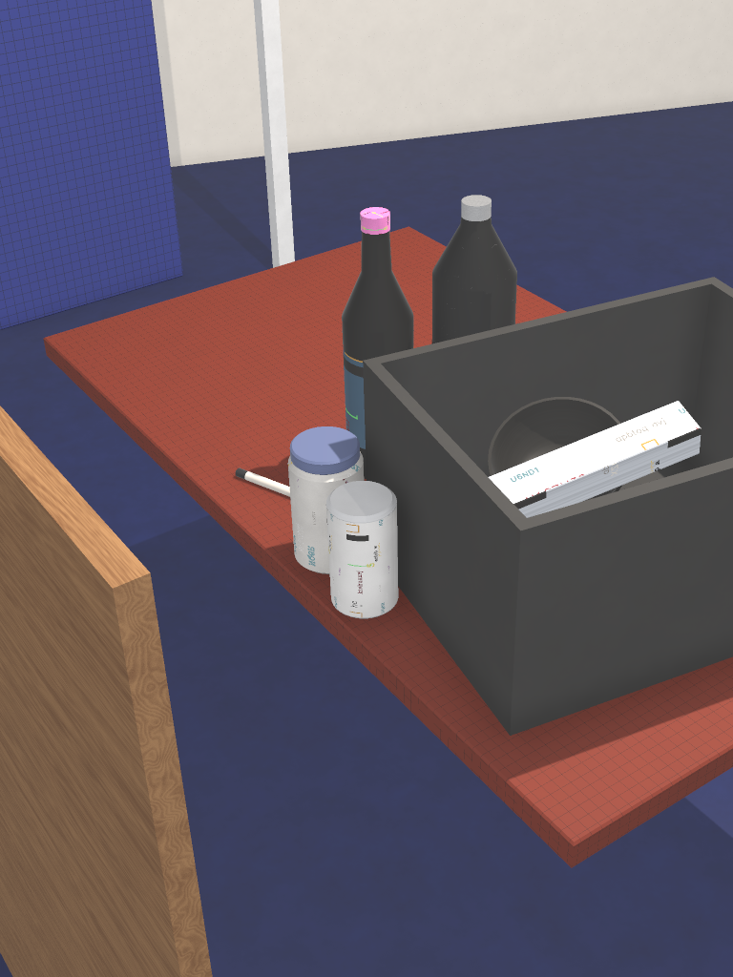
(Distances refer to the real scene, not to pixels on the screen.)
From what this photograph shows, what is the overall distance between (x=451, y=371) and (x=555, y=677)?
1.062 ft

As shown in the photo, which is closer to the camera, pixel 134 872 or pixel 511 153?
pixel 134 872

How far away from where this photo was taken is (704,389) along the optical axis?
4.562 feet

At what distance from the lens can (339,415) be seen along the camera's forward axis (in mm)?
1560

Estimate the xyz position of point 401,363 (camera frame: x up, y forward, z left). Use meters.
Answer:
(0.118, 1.223, -0.033)

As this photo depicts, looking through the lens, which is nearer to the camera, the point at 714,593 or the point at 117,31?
the point at 714,593

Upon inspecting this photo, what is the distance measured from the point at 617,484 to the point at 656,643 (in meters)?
0.148

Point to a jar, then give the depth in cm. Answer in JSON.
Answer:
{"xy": [313, 484], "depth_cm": 123.9}

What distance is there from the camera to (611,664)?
1.122 m

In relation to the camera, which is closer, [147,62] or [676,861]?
[676,861]

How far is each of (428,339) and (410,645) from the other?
608 mm

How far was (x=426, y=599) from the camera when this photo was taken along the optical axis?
4.013ft

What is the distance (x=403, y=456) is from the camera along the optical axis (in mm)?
1183

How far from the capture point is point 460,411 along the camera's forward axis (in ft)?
4.210

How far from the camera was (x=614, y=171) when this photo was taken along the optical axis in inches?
151.16

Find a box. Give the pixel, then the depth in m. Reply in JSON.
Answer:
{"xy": [601, 461], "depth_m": 1.155}

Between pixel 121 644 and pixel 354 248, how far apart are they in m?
1.398

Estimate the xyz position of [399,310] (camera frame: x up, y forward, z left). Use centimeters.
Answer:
(18.5, 134.1, -3.4)

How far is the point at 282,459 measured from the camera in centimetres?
148.3
